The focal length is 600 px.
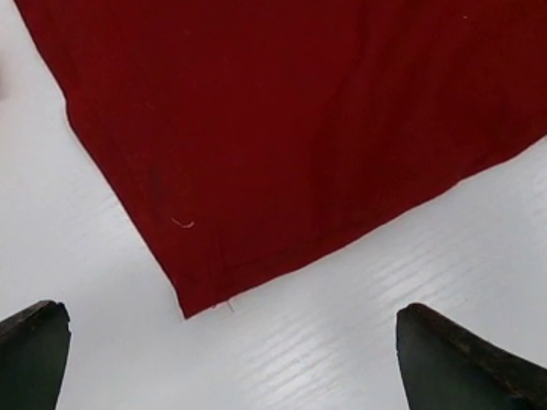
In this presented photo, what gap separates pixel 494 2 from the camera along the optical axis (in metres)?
0.23

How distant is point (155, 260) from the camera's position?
264mm

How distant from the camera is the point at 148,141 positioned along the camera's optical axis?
0.836 ft

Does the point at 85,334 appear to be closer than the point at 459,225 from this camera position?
No

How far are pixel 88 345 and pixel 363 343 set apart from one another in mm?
127

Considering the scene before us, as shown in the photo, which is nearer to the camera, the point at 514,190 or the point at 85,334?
the point at 514,190

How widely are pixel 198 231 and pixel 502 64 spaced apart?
0.14m

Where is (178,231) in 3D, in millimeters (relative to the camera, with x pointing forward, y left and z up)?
(260, 42, -12)

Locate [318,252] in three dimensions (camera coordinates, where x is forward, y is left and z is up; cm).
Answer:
(25.6, -1.9, -2.1)

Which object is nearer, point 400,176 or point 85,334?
point 400,176

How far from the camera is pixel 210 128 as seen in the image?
25.1 cm

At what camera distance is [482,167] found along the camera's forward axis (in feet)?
0.81

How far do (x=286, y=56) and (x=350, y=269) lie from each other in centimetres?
9.3

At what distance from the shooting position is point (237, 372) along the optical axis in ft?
0.88

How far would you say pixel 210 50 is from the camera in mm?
248

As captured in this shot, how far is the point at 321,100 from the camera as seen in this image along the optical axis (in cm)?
24.6

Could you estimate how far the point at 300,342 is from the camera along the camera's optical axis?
10.36 inches

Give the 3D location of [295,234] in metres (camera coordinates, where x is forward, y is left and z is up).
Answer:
(0.255, -0.009, -0.013)

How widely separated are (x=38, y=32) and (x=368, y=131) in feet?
0.47

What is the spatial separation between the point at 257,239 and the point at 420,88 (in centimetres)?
9.0

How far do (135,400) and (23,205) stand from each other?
0.10m
